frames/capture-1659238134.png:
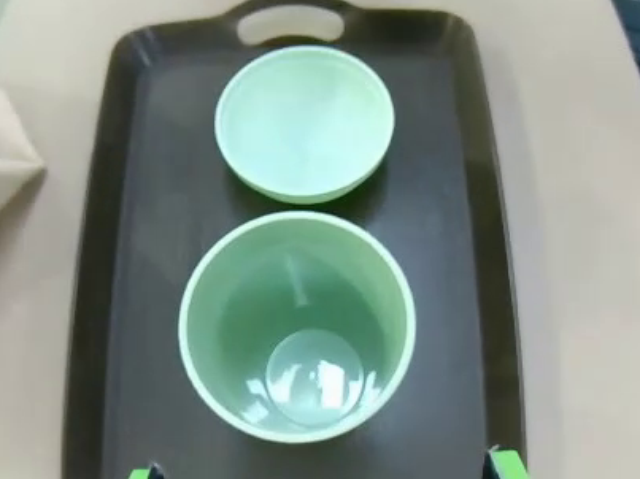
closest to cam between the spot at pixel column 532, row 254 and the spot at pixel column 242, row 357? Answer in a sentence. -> From the camera's viewpoint, the closer of the spot at pixel column 532, row 254 and the spot at pixel column 242, row 357 is the spot at pixel column 242, row 357.
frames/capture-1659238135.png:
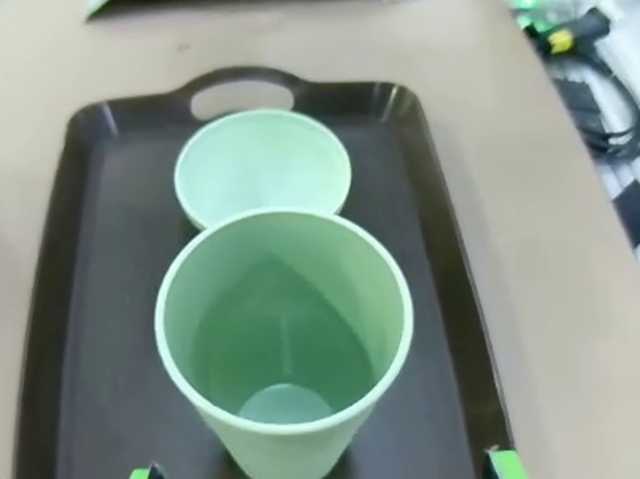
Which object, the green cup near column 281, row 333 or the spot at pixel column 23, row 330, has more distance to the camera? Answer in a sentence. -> Between the green cup near column 281, row 333 and the spot at pixel column 23, row 330, the greater distance from the camera belongs to the spot at pixel column 23, row 330.
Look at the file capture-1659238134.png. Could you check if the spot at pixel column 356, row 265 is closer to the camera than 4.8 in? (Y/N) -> N
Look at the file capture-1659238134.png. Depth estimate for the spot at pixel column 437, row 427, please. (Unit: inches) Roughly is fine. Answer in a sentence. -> Measured from the camera, the spot at pixel column 437, row 427 is 14 in away.
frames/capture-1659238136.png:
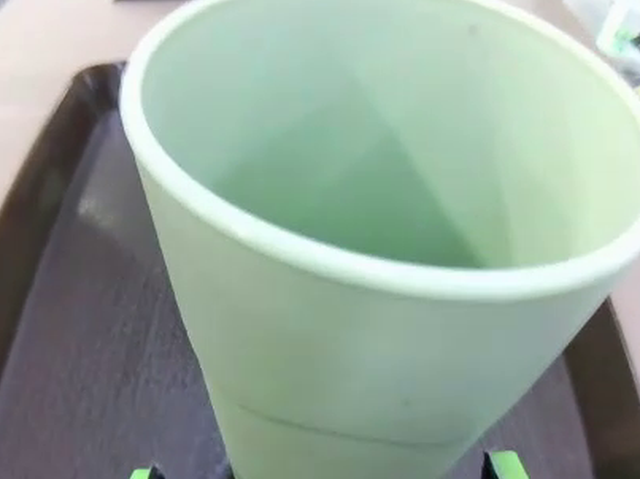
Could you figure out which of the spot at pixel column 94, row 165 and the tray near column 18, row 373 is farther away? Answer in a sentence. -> Of the spot at pixel column 94, row 165 and the tray near column 18, row 373, the more distant from the viewpoint is the spot at pixel column 94, row 165.
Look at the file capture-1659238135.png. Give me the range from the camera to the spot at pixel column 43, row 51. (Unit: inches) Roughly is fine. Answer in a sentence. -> The spot at pixel column 43, row 51 lies at roughly 21 in from the camera.
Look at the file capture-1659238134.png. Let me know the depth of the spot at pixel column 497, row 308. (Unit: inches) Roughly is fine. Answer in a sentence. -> The spot at pixel column 497, row 308 is at a depth of 14 in.
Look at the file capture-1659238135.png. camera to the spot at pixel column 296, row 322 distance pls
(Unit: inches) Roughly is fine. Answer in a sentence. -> In camera coordinates, the spot at pixel column 296, row 322 has a depth of 11 in.
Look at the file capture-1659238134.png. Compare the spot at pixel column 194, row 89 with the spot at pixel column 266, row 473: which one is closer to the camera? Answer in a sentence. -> Of the spot at pixel column 194, row 89 and the spot at pixel column 266, row 473, nearest the camera position is the spot at pixel column 266, row 473.
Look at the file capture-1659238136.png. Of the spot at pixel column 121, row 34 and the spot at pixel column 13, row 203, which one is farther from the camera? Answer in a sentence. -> As for the spot at pixel column 13, row 203 and the spot at pixel column 121, row 34, the farther away is the spot at pixel column 121, row 34.
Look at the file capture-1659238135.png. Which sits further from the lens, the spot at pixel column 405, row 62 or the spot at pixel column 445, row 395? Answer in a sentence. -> Of the spot at pixel column 445, row 395 and the spot at pixel column 405, row 62, the more remote from the camera is the spot at pixel column 405, row 62.
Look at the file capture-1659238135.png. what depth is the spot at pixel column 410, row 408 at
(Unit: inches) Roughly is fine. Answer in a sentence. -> Seen from the camera, the spot at pixel column 410, row 408 lies at a depth of 13 in.
